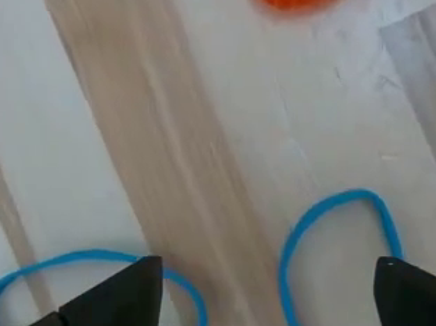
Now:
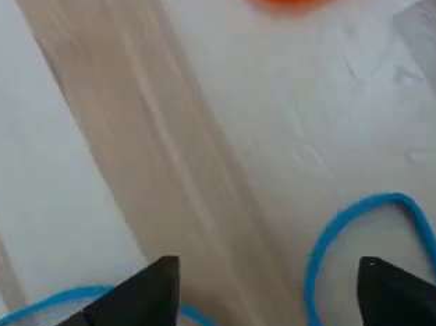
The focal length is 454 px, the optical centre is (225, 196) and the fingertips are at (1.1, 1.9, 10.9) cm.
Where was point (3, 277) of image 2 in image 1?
[14, 233]
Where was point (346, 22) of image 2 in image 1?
[338, 29]
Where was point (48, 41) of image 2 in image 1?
[65, 24]
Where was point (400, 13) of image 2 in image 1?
[388, 26]
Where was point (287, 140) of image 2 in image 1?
[276, 134]
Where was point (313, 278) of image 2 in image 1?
[288, 257]
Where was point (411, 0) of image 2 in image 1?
[400, 15]
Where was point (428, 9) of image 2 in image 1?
[413, 25]
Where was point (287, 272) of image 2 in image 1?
[266, 250]
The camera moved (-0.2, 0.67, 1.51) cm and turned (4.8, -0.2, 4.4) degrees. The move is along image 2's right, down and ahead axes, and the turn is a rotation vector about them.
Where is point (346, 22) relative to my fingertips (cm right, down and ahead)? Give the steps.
Same point in image 1: (338, 29)
Lens distortion: small
Without the rotation = (338, 29) rotated by (-4.8, 0.2, -4.4) degrees = (325, 63)
Shift in y = 63 - 22 = 41 px
Pixels from centre = 63 - 196 = -133 px
Depth = (focal length * move down - pixels from centre * move ahead) / shift = (454 * 0.67 - (-133) * 1.51) / 41 = (304.18 - (-200.83)) / 41 = 505.01 / 41 = 12.3 cm
Right of the camera = (x - centre x) * depth / focal length = (346 - 225) * 12.3 / 454 = 3.3 cm
Down from the camera = (y - centre y) * depth / focal length = (22 - 196) * 12.3 / 454 = -4.7 cm
From the fingertips = (right, down, depth) - fingertips = (3.3, -4.7, 12.3) - (1.1, 1.9, 10.9) = (2.2, -6.6, 1.4) cm
Would the fingertips close on that exact spot? no
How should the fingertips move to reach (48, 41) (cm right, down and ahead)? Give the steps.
Same point in image 1: (65, 24)
Lens distortion: small
Without the rotation = (65, 24) rotated by (-4.8, 0.2, -4.4) degrees = (60, 79)
Shift in y = 79 - 41 = 38 px
Pixels from centre = 79 - 196 = -117 px
Depth = (focal length * move down - pixels from centre * move ahead) / shift = (454 * 0.67 - (-117) * 1.51) / 38 = (304.18 - (-176.67)) / 38 = 480.85 / 38 = 12.7 cm
Right of the camera = (x - centre x) * depth / focal length = (48 - 225) * 12.7 / 454 = -5.0 cm
Down from the camera = (y - centre y) * depth / focal length = (41 - 196) * 12.7 / 454 = -4.3 cm
From the fingertips = (right, down, depth) - fingertips = (-5.0, -4.3, 12.7) - (1.1, 1.9, 10.9) = (-6.1, -6.2, 1.8) cm
Would the fingertips close on that exact spot? no
